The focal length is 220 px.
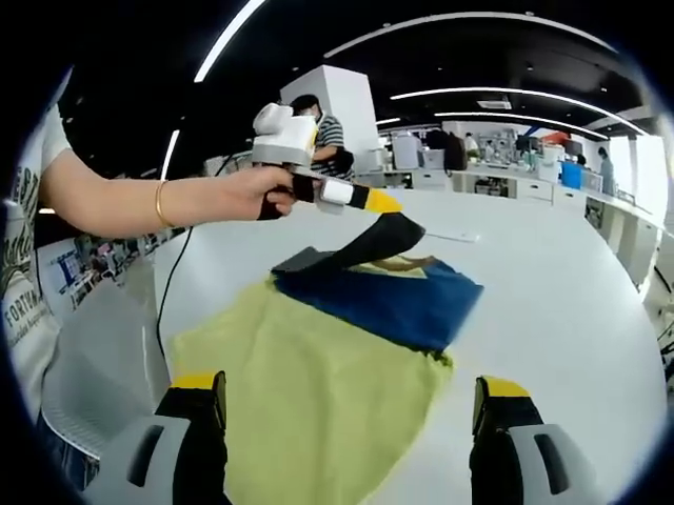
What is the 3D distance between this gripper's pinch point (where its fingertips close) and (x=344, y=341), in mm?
134

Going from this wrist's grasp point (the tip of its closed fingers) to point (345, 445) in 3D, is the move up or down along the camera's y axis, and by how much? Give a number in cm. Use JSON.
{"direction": "down", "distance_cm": 8.0}

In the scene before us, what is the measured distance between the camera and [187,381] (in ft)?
0.243

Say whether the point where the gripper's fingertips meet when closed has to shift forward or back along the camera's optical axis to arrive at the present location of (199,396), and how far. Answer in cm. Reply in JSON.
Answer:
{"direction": "back", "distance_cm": 6.1}

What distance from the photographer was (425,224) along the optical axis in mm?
568

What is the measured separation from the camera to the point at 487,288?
0.955 feet

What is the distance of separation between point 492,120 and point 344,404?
6.776 m

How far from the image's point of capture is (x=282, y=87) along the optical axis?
2.540 metres

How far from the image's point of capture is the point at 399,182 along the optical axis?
9.240 feet

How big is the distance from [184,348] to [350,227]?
0.517 m

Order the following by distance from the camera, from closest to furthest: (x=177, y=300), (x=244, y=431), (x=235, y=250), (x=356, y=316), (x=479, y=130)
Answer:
(x=244, y=431)
(x=356, y=316)
(x=177, y=300)
(x=235, y=250)
(x=479, y=130)

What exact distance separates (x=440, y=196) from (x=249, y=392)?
37.31 inches

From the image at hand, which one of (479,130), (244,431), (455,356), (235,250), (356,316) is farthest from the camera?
(479,130)

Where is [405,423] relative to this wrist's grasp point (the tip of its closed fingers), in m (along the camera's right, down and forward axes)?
(0.038, 0.070, 0.023)

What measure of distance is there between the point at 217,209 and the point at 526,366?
0.375m

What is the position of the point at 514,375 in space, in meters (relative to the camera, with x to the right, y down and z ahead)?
(0.167, 0.102, 0.158)

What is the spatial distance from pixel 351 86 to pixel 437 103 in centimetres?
363.2

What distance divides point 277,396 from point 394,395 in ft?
0.369

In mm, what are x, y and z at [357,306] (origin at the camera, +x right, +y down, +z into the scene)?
(15, 48, 310)

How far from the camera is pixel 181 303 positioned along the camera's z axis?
41.1 centimetres

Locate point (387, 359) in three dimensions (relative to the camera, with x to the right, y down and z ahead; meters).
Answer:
(0.043, 0.093, 0.224)

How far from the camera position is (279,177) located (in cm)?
22.0

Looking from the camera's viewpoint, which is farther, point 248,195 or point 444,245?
point 444,245

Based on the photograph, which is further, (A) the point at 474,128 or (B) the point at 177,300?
(A) the point at 474,128

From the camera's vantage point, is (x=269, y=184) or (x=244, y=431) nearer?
(x=244, y=431)

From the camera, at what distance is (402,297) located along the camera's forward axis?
30.8 centimetres

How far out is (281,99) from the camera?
8.791 feet
